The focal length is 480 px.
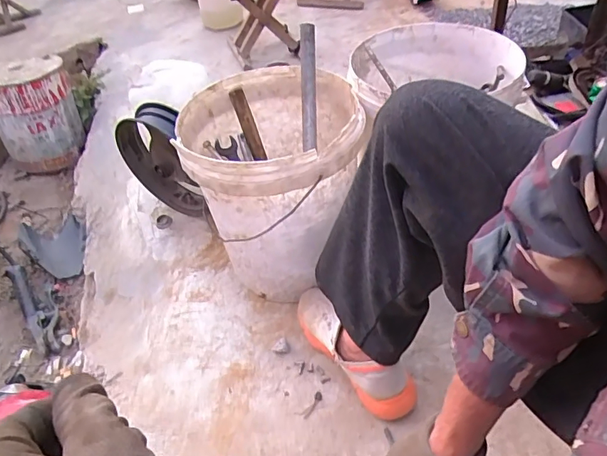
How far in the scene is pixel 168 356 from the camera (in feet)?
2.922

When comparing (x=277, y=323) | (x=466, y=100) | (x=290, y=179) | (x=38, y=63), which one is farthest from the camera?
(x=38, y=63)

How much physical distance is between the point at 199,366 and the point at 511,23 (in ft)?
5.322

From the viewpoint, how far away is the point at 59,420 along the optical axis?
23.5 centimetres

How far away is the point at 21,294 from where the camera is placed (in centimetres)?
119.5

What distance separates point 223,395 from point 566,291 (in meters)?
0.617

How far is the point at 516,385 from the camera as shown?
400mm

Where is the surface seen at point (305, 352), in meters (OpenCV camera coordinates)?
(0.003, 0.224, 0.861)

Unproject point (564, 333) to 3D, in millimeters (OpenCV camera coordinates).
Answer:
(206, 84, 377)

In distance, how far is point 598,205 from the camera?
0.308 metres

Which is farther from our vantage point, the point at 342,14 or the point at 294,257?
the point at 342,14

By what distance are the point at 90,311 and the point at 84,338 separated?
6.5cm

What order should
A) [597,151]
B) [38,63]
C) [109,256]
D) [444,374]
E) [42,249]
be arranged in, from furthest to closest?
1. [38,63]
2. [42,249]
3. [109,256]
4. [444,374]
5. [597,151]

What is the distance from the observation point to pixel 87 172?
4.509ft

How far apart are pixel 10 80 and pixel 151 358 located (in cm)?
106.8

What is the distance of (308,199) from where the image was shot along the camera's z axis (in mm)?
747

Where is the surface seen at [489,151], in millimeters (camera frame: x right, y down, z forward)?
(175, -72, 447)

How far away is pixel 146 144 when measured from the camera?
1095 millimetres

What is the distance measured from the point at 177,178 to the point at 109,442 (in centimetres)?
92.4

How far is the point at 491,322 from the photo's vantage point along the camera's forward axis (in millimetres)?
387

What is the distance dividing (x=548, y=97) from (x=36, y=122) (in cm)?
148.1

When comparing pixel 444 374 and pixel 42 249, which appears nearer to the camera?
pixel 444 374

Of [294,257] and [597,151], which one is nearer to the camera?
[597,151]
